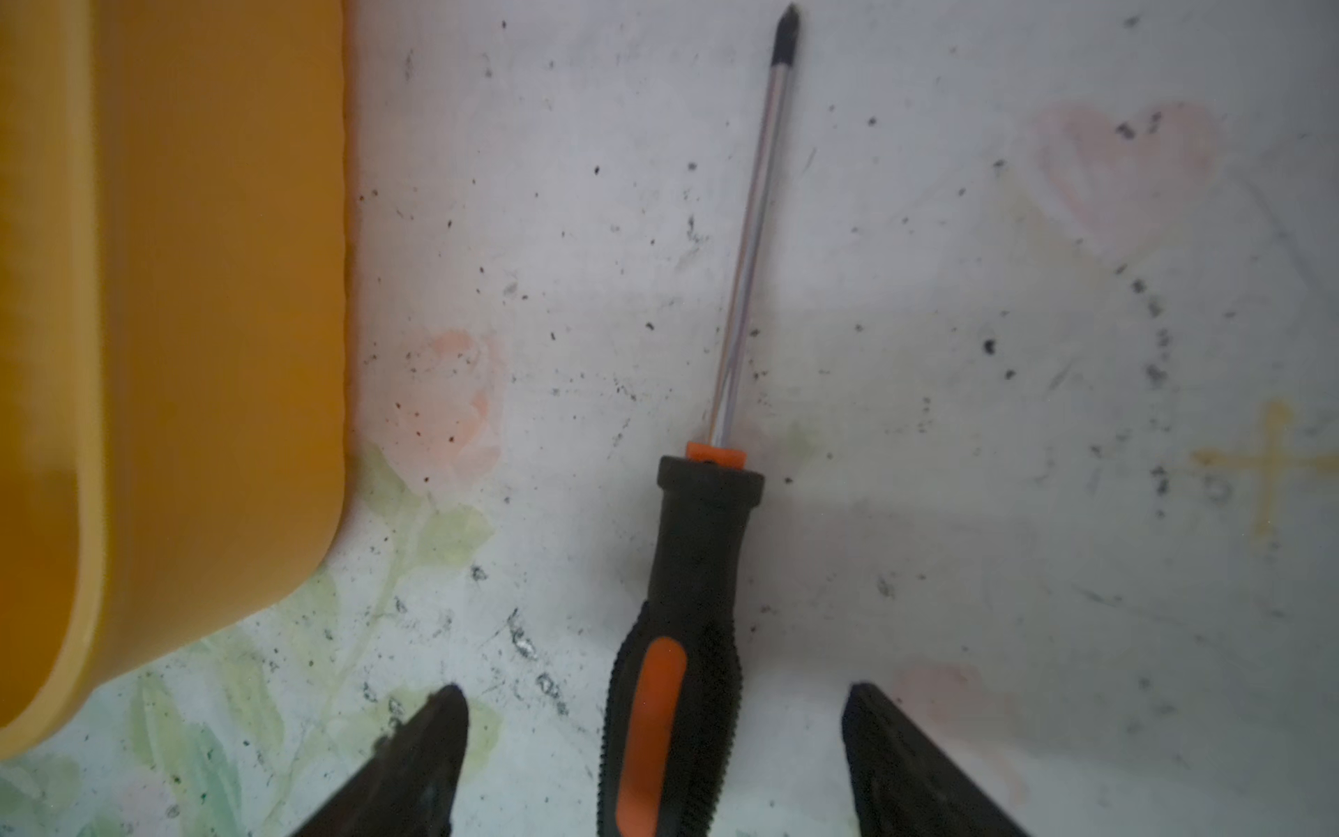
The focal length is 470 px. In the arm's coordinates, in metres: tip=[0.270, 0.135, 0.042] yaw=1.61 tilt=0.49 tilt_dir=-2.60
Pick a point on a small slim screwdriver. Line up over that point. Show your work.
Small slim screwdriver: pixel (699, 550)
Spot straight below the gripper: (659, 687)
Offset right in the image ≈ 0.008 m
Offset up in the image ≈ 0.026 m
Image right, in the arm's axes = (cos(yaw), sin(yaw)) = (cos(1.61), sin(1.61)) = (-0.039, 0.999)
Image up, in the arm's axes = (-sin(yaw), cos(yaw)) = (-0.999, -0.039)
Move = offset right × image right + offset up × image up = 0.008 × (-0.039, 0.999) + 0.026 × (-0.999, -0.039) = (-0.026, 0.007) m
Goal = tip + move = (0.270, 0.135) + (-0.026, 0.007) = (0.244, 0.142) m
Distance to move = √((-0.026)² + 0.007²) = 0.027 m
Lined up already (within 0.02 m)? 0.027 ≥ 0.02, so no
